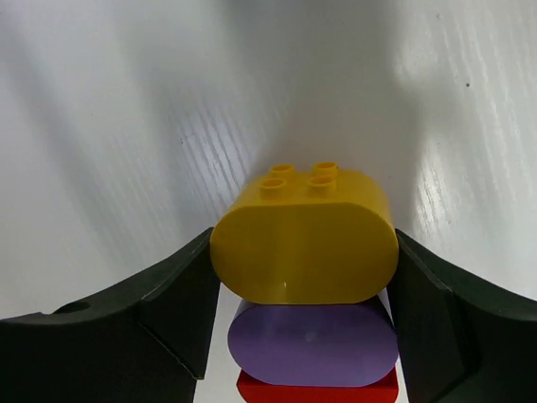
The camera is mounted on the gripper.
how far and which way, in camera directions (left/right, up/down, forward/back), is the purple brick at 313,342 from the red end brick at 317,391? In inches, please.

left 0.1, up 0.9, back 0.4

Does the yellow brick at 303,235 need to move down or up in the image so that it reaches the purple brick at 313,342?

down

